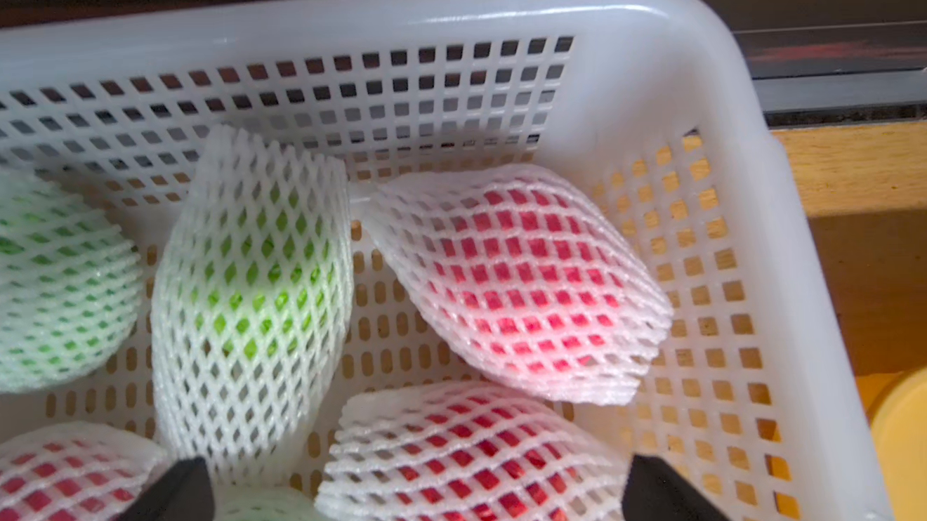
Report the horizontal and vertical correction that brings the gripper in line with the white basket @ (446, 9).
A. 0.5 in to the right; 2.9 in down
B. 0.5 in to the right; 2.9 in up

B

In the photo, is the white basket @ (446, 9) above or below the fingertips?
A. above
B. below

A

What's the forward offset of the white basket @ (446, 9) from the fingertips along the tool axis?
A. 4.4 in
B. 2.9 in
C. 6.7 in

A

